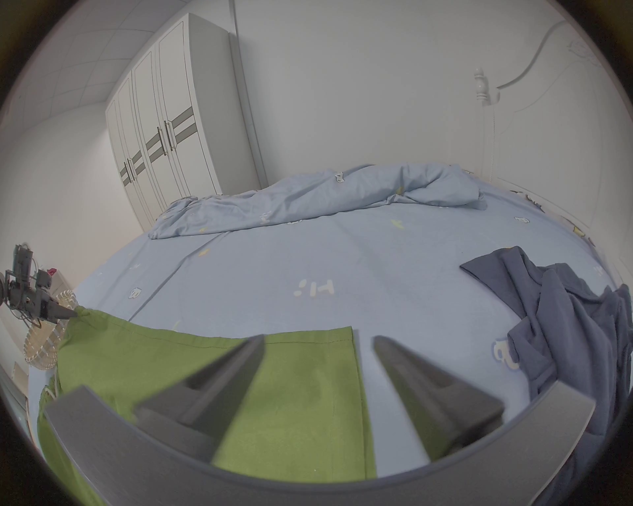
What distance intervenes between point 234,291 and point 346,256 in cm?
17.4

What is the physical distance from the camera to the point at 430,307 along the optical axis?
0.15 metres

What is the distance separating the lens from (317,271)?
24.0 centimetres

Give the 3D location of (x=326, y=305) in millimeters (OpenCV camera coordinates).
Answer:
(11, 58, 186)

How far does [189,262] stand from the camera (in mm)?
332

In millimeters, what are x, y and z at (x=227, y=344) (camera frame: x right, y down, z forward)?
(-93, 95, 154)

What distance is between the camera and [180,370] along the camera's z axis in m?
0.13

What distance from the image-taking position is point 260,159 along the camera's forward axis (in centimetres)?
133.2

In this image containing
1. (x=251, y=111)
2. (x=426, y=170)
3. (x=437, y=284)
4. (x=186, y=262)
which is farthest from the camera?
(x=251, y=111)

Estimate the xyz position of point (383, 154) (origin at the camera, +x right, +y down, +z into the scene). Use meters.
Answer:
(0.500, -0.736, 1.116)

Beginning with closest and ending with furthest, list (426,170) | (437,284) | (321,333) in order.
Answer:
(321,333)
(437,284)
(426,170)

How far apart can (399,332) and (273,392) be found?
0.12m

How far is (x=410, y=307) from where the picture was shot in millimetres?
161

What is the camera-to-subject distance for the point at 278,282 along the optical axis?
0.765 feet

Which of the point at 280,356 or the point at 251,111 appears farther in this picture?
the point at 251,111

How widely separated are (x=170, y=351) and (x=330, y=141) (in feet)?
4.67

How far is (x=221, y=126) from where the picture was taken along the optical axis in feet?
3.04

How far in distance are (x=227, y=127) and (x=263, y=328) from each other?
4.672 ft

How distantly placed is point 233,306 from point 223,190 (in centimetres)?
109.5

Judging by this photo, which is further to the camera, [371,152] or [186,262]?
[371,152]

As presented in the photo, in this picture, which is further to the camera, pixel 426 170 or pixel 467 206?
pixel 426 170

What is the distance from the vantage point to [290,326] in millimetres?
168

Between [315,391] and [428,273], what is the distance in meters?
0.19
